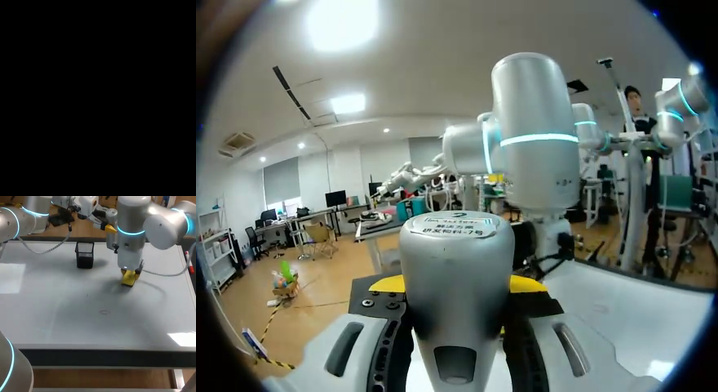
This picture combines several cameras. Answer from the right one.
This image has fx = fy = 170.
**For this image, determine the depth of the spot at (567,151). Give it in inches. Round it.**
about 6 inches

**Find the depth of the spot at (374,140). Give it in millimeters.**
about 4307 millimeters

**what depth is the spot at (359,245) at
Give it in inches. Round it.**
about 122 inches

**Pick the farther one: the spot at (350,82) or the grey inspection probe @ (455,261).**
the spot at (350,82)

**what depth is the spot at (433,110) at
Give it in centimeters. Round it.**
about 341 centimeters

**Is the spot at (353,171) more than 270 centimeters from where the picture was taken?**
yes

